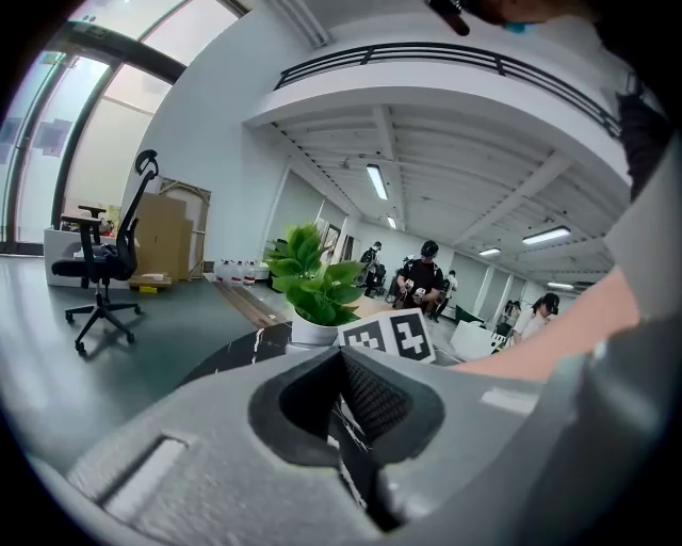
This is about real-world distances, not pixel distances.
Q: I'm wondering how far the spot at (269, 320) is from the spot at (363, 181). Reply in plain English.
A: About 3.50 m apart.
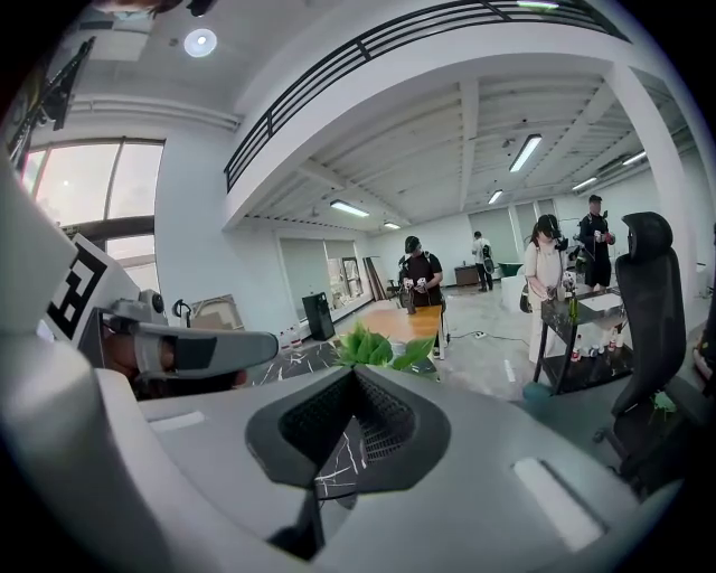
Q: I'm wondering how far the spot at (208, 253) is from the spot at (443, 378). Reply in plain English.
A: About 3.96 m apart.
